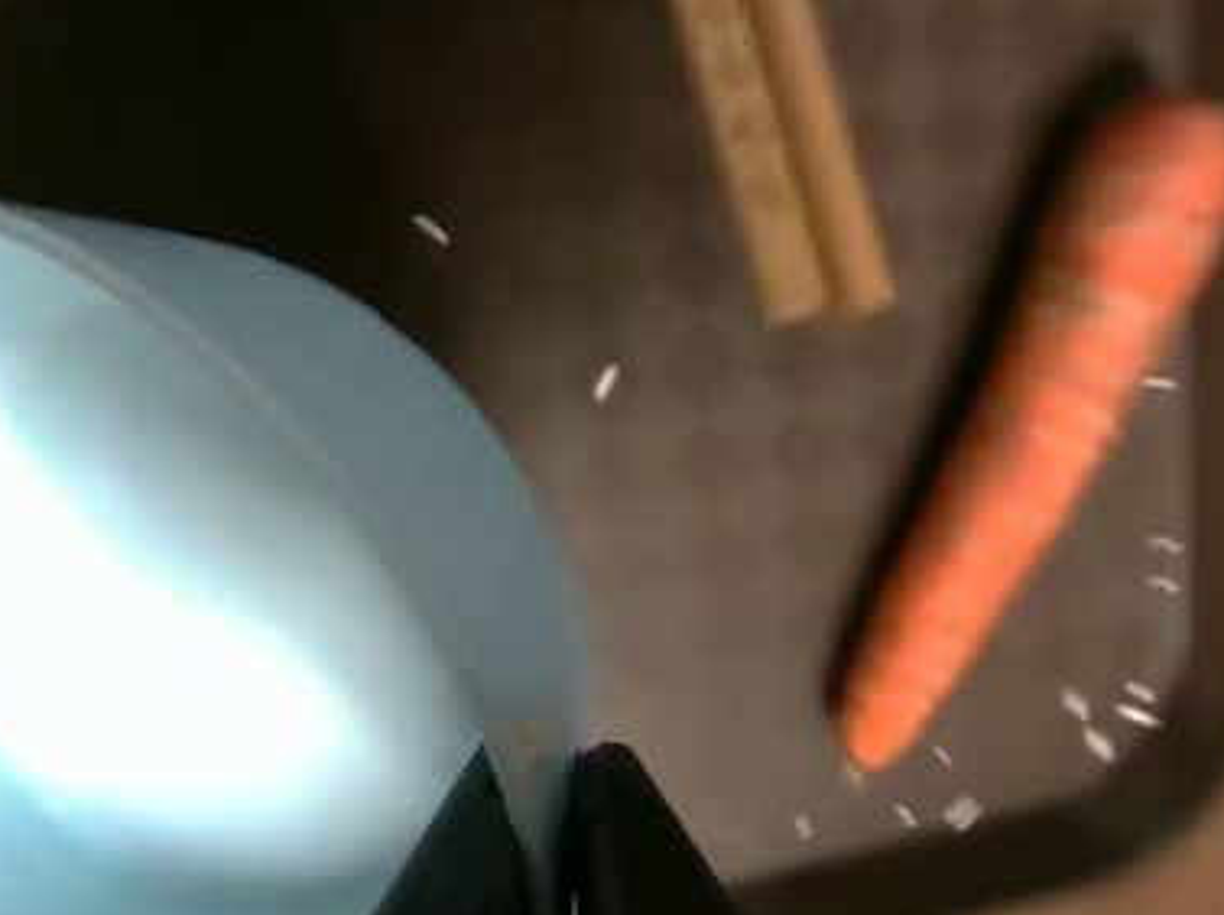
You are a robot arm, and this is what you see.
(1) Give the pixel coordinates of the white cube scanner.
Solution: white cube scanner not found
(2) Find the flat brown tray and give the pixel.
Solution: column 797, row 585
(3) Locate the small orange carrot with one point.
Solution: column 1053, row 403
